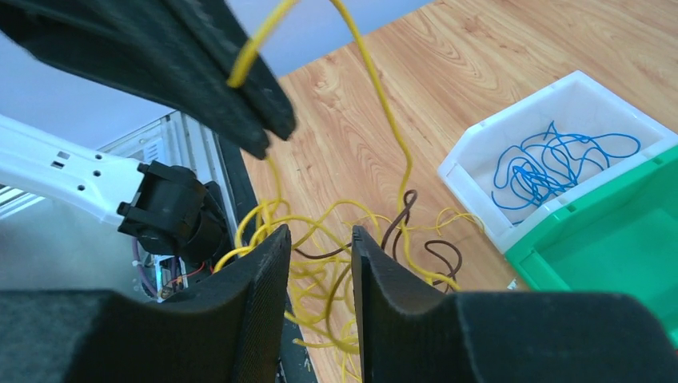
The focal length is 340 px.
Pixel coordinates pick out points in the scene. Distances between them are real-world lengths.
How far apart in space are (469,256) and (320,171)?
0.745 ft

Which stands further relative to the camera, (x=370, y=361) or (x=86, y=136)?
(x=86, y=136)

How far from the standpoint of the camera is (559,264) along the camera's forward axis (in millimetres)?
350

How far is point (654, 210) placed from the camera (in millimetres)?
352

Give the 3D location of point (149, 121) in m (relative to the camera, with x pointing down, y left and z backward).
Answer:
(-0.128, 0.351, -0.646)

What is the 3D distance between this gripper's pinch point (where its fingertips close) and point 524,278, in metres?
0.265

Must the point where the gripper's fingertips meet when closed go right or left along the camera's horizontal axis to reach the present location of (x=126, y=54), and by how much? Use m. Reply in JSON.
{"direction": "left", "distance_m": 0.050}

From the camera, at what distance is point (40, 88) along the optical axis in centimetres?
53.2

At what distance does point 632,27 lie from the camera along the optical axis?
48.0 centimetres

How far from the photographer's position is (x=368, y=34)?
2.028 ft

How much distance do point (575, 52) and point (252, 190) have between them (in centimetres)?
50.7

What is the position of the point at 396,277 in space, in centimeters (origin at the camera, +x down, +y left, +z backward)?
(2.3, -1.6, -8.9)

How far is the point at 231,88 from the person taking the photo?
3.00 inches

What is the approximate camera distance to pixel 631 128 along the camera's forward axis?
338 millimetres

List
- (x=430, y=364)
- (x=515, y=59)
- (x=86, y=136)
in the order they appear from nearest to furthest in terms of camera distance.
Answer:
1. (x=430, y=364)
2. (x=515, y=59)
3. (x=86, y=136)

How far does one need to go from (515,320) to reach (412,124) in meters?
0.481

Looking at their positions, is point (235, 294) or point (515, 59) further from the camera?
point (515, 59)

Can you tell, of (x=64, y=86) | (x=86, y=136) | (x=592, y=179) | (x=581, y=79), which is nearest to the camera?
(x=592, y=179)

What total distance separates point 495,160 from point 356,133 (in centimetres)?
19.3

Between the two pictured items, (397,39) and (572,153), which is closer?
(572,153)

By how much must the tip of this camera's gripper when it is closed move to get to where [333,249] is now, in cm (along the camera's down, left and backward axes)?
(5.5, -0.3, -27.7)

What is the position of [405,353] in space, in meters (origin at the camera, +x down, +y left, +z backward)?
(0.026, -0.011, -0.054)

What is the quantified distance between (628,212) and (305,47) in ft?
1.768

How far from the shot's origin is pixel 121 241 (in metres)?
0.517

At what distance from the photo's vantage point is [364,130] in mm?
508

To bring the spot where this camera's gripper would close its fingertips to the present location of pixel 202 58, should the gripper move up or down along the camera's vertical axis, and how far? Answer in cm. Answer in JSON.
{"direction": "up", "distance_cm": 4.7}

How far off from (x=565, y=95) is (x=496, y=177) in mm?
114
